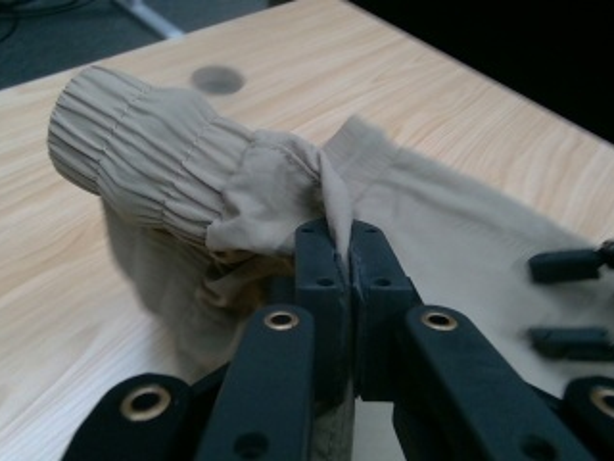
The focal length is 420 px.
1. Can you tell me which is farther away, the spot at pixel (41, 229) or the spot at pixel (386, 315)?
the spot at pixel (41, 229)
2. Compare the depth of the spot at pixel (6, 385) and the spot at pixel (118, 131); which is closer to the camera?
the spot at pixel (118, 131)
3. what depth is the spot at pixel (14, 271) at
0.238 meters
4. Who is nearer to the camera, the spot at pixel (453, 77) or the spot at pixel (50, 77)?
the spot at pixel (50, 77)
5. If you stretched a string from the spot at pixel (14, 271) straight to the spot at pixel (6, 385), how long would it be?
0.069 meters
6. Please give distance of the spot at pixel (41, 229) from the spot at pixel (453, 77).
0.422 meters
